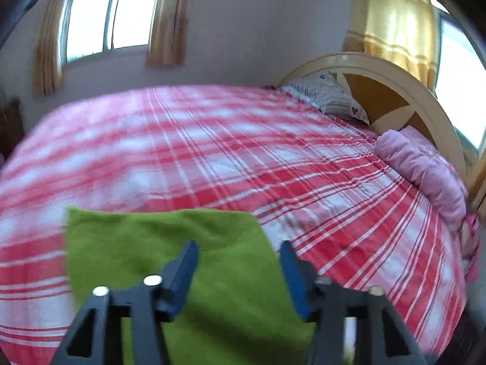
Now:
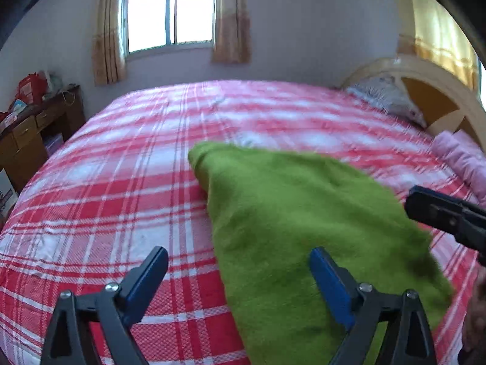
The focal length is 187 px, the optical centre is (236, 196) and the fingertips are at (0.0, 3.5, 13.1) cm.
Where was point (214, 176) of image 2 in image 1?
[69, 263]
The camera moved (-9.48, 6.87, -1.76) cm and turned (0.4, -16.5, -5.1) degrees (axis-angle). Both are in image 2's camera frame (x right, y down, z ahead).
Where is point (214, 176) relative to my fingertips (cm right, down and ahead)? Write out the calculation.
Match in image 1: (69, 263)
Lens distortion: too large to triangulate
Depth by eye ≈ 17.7 cm
Right of the camera = (x - centre x) · depth / focal length = (214 - 236) · 17.7 / 187 = -2.1 cm
Down from the camera = (y - centre y) · depth / focal length = (176 - 196) · 17.7 / 187 = -1.9 cm
Offset = (right, down, depth) - fingertips = (-2.1, -1.9, 17.7) - (0.0, 3.5, 13.1) = (-2.1, -5.4, 4.6) cm
Between the fingers? no
